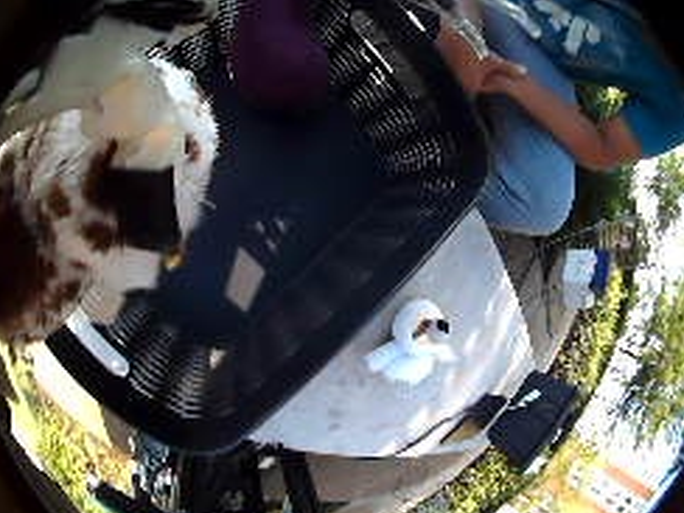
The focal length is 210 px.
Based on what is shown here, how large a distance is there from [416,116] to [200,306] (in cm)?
30.8

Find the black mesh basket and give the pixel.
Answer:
(357, 206)

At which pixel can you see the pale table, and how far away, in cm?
[343, 407], 32.7 cm

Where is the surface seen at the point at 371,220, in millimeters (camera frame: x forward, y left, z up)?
(234, -33, 41)

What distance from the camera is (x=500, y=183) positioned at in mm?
379

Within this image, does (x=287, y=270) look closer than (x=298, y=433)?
Yes

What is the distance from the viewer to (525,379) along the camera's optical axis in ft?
2.40

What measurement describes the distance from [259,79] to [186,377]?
0.996 ft

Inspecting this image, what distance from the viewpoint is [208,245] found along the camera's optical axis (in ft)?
0.66

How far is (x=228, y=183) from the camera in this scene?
198mm

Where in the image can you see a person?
(567, 93)

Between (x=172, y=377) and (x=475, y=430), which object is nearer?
(x=172, y=377)

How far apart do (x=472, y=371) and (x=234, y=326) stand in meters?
0.58

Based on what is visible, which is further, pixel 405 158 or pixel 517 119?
pixel 517 119

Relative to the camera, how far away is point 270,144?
20.6 centimetres

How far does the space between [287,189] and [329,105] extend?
0.378ft

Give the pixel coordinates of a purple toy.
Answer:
[281, 43]

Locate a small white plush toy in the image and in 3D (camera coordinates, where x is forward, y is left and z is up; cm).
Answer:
[407, 340], at (25.8, -8.6, -11.1)

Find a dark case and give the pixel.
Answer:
(539, 416)

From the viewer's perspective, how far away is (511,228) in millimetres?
411

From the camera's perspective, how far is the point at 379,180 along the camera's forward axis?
0.26 meters

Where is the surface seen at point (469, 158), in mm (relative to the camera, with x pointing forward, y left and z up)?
(162, -116, 91)

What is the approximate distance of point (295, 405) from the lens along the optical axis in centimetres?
29.3
